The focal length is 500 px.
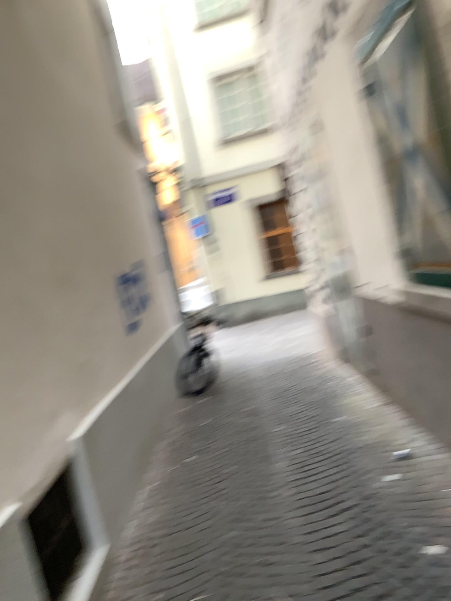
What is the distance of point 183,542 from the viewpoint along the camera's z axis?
2811 mm

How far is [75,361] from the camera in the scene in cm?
291

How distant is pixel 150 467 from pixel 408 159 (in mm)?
2873

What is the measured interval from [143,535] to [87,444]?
0.71 m

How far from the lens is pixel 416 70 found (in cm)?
250

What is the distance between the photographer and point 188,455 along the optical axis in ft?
13.5

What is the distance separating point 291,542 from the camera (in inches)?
104

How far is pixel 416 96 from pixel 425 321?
1395 mm

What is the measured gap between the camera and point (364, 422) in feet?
13.3

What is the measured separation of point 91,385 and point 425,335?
2143mm

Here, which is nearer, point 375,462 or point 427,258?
point 427,258

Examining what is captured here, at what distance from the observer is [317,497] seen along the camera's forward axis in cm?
304

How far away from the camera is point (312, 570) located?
2.38 meters

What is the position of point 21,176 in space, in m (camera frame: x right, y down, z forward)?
(-1.11, -0.67, 2.74)

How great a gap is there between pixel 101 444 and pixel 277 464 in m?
1.39

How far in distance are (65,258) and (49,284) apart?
428mm

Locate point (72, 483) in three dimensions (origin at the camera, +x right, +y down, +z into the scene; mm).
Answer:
(-776, 935, 2553)

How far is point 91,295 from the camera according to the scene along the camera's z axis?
11.9 feet

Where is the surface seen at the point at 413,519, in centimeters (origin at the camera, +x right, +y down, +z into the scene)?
(95, 112, 256)
